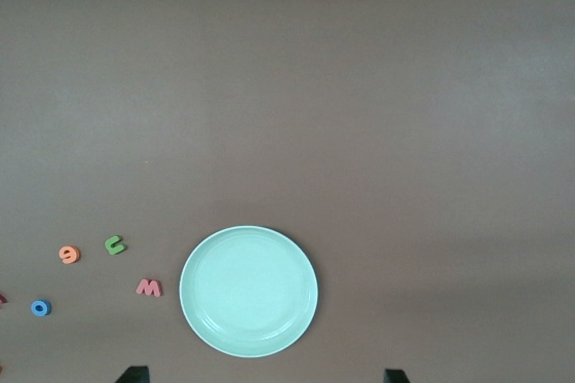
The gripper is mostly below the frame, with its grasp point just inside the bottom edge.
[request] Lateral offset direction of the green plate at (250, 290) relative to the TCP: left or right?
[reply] left
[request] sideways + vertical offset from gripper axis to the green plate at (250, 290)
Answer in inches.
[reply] 2.1 inches left, 2.9 inches down
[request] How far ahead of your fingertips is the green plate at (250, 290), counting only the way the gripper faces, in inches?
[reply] 16.5 inches
